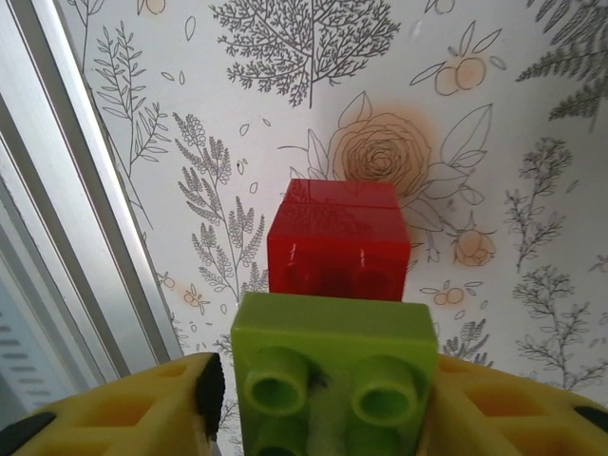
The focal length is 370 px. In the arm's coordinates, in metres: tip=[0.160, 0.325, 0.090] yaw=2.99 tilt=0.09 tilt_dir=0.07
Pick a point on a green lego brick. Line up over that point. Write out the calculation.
Green lego brick: pixel (334, 372)
Going straight down, the gripper lands at: (311, 369)
Offset right in the image ≈ 0.006 m
Offset up in the image ≈ 0.015 m
Image right, in the arm's axes = (cos(yaw), sin(yaw)) = (cos(2.99), sin(2.99)) = (-0.989, 0.151)
Image up, in the arm's axes = (-sin(yaw), cos(yaw)) = (-0.151, -0.989)
Move = offset right × image right + offset up × image up = 0.006 × (-0.989, 0.151) + 0.015 × (-0.151, -0.989) = (-0.008, -0.014) m
New position = tip + move = (0.160, 0.325) + (-0.008, -0.014) = (0.152, 0.311) m
Distance to move = √((-0.008)² + (-0.014)²) = 0.016 m
Lined up to begin with (within 0.02 m)? 0.016 < 0.02, so yes
